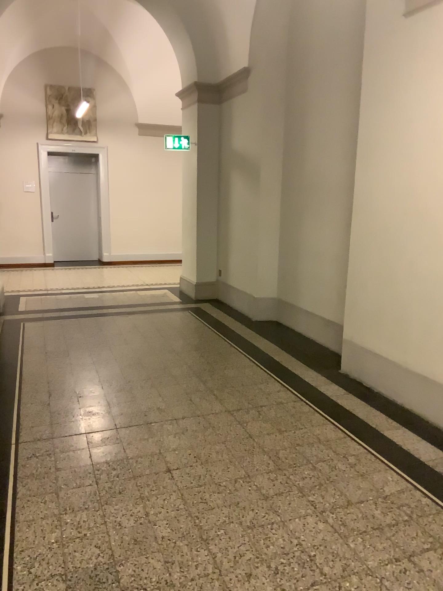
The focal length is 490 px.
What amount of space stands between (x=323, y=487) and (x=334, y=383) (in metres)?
1.53

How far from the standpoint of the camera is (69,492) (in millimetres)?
2545

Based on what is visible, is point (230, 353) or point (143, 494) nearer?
point (143, 494)

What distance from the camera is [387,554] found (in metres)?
2.15

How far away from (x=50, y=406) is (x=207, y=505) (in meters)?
1.59

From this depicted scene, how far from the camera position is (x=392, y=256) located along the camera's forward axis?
146 inches

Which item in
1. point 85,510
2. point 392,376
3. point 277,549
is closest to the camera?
point 277,549

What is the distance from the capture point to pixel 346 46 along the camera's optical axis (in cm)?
448

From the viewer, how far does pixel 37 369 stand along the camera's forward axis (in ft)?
13.9

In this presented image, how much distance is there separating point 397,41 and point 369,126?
62 cm

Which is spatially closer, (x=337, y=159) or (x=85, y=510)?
(x=85, y=510)

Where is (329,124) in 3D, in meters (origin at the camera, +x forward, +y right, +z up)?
(4.74, 1.06, 1.59)

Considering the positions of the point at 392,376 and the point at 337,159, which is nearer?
the point at 392,376

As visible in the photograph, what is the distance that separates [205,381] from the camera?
4125 mm

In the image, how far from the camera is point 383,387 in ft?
12.7

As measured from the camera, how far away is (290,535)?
7.41ft

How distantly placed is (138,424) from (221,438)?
0.58 meters

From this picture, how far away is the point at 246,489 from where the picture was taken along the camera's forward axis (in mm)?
2604

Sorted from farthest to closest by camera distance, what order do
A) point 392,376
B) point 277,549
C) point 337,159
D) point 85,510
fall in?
point 337,159, point 392,376, point 85,510, point 277,549

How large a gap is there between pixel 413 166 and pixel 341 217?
139cm

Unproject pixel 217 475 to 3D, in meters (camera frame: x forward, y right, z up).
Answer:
(2.73, -0.02, -1.04)

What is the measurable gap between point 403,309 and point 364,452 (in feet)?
3.79

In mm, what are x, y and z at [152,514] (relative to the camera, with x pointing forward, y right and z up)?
(2383, -332, -1098)
